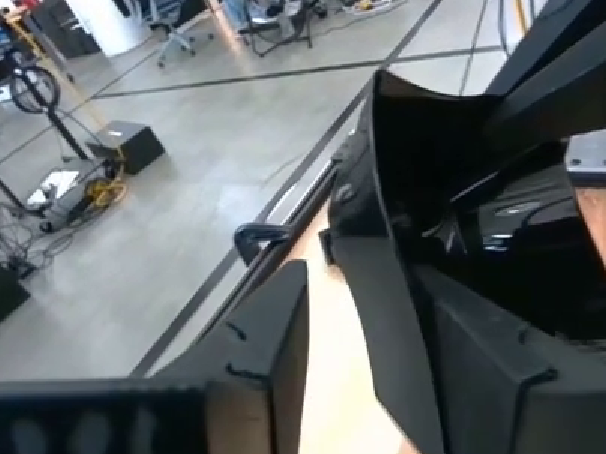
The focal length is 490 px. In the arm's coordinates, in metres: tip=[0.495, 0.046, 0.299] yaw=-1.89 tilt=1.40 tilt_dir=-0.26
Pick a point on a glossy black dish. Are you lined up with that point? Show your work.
Glossy black dish: at (495, 247)
Going straight down, the gripper lands at: (364, 284)
Error right in the image ≈ 0.036 m
Error up in the image ≈ 0.032 m
Image right, in the arm's axes = (cos(yaw), sin(yaw)) = (cos(-1.89), sin(-1.89)) = (-0.314, -0.949)
Image up, in the arm's axes = (-sin(yaw), cos(yaw)) = (0.949, -0.314)
Move = error right × image right + error up × image up = 0.036 × (-0.314, -0.949) + 0.032 × (0.949, -0.314) = (0.019, -0.044) m
Goal = tip + move = (0.495, 0.046) + (0.019, -0.044) = (0.514, 0.002) m
Distance to move = √(0.019² + (-0.044)²) = 0.048 m
Lined up (within 0.02 m)? 0.048 ≥ 0.02, so no
